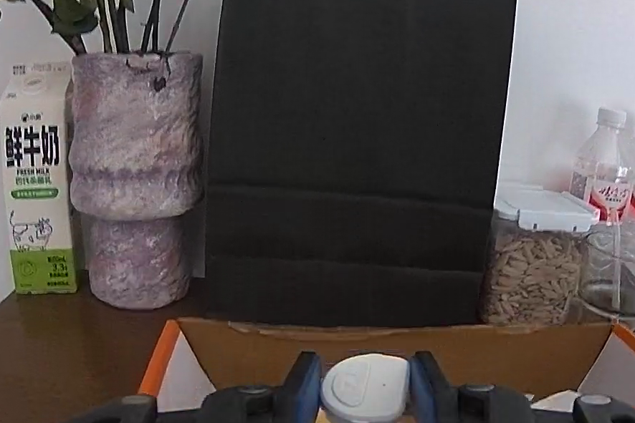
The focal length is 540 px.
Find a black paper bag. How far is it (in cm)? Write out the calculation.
Location: (361, 88)
Edge pixels: (212, 106), (501, 132)
Apparent size = √((501 - 212)² + (132 - 106)²) = 290 px
True size ≈ 25.1 cm
Depth = focal length × true size / apparent size = 540 × 25.1 / 290 = 46.7 cm
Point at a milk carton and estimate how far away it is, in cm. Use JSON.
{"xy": [34, 104], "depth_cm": 43.1}
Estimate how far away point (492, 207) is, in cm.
47.2
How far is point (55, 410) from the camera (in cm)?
32.4
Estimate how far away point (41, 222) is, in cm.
46.5
